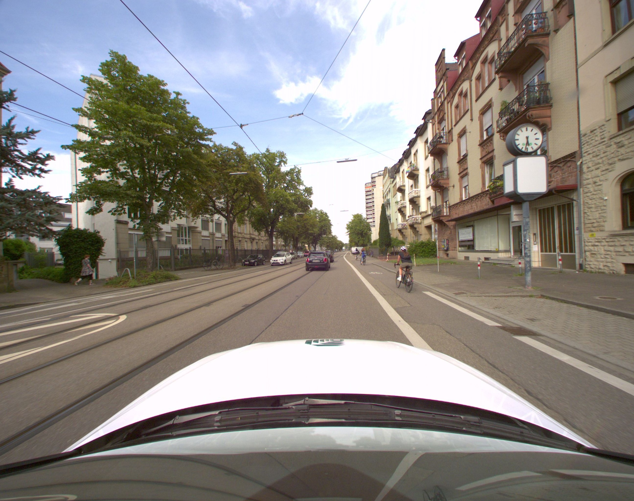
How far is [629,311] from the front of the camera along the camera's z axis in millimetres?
4727

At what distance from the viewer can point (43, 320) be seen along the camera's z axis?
5692mm

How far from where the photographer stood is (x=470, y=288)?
27.7 ft

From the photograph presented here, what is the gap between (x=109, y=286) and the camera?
12745mm

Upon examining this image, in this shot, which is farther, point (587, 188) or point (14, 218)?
point (14, 218)

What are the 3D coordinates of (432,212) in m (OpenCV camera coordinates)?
(12.66, -4.12, 27.05)

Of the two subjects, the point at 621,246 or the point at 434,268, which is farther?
the point at 434,268

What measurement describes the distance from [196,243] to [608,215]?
38933 mm

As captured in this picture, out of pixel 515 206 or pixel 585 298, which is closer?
pixel 585 298

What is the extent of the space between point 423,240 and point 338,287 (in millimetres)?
24513

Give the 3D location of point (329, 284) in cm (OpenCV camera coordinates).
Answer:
(34, 151, 1014)

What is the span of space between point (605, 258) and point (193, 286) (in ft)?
55.3

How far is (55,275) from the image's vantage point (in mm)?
15859

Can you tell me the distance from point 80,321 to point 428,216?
30056 millimetres

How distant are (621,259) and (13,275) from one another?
25839mm

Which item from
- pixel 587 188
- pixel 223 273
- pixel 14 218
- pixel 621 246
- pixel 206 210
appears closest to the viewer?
pixel 621 246

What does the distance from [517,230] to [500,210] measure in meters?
1.70

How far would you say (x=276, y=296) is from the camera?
7.67m

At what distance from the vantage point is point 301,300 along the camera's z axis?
23.8ft

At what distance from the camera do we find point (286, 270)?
58.4 ft

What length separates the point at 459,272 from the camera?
1241 cm

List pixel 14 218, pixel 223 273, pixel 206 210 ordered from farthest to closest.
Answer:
pixel 206 210 → pixel 223 273 → pixel 14 218

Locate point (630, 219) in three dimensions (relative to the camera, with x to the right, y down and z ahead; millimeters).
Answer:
(12344, -1182, 9465)
